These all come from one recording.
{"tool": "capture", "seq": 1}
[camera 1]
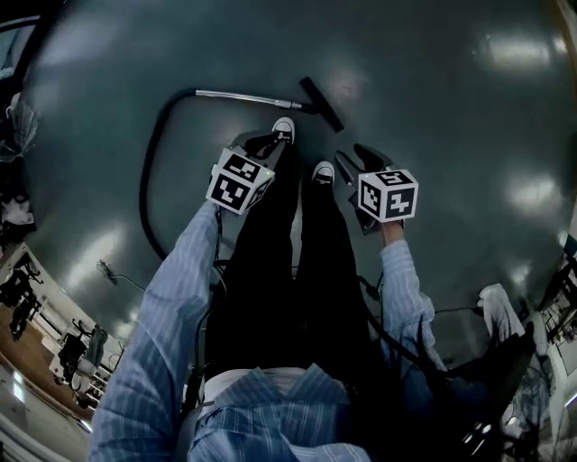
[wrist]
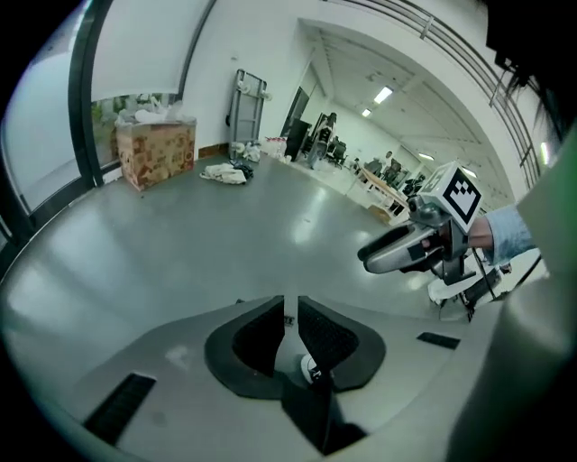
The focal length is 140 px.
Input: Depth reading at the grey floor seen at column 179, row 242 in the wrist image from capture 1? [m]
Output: 0.62 m.
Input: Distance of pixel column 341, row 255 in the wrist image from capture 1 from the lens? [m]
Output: 1.04 m.
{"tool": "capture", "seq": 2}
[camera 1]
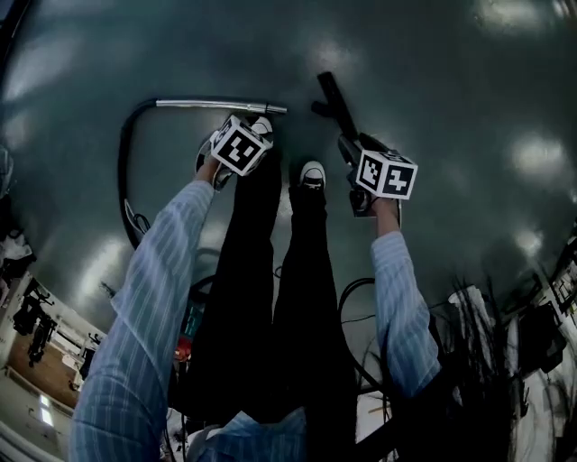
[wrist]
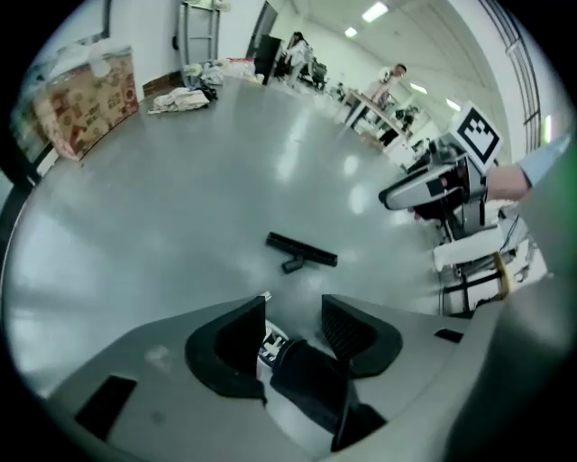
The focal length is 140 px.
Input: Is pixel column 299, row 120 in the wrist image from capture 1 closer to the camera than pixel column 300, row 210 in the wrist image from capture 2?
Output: Nope.
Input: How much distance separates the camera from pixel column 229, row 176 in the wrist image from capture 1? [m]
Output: 1.12 m.
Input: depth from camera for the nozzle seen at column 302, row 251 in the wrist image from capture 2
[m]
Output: 0.47 m.
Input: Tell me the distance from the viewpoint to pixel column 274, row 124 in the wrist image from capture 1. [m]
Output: 2.26 m.
